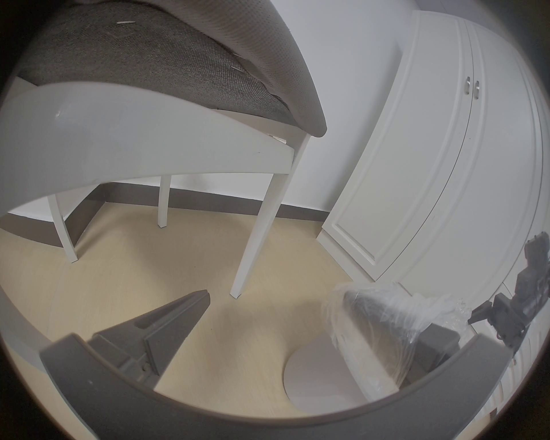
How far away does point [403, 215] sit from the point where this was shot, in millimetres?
468
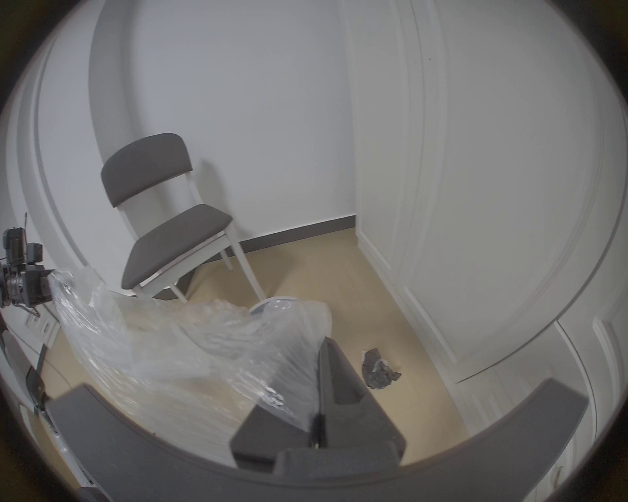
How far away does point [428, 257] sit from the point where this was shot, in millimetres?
395
